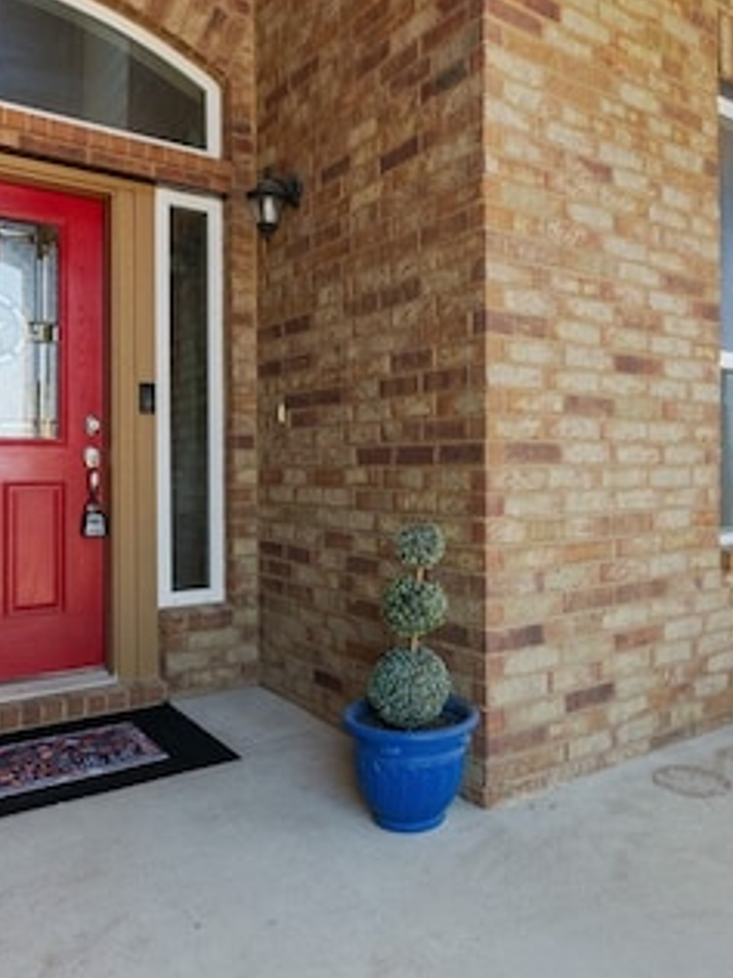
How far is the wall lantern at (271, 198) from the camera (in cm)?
331.9
